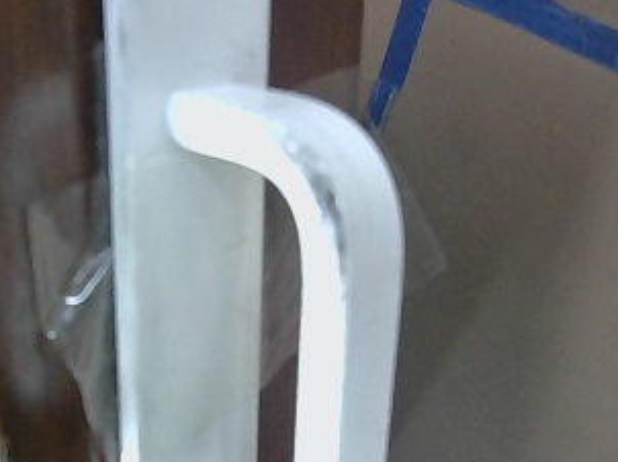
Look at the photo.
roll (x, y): Not in frame.
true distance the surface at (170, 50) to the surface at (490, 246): 19.6 cm.
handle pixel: (348, 313)
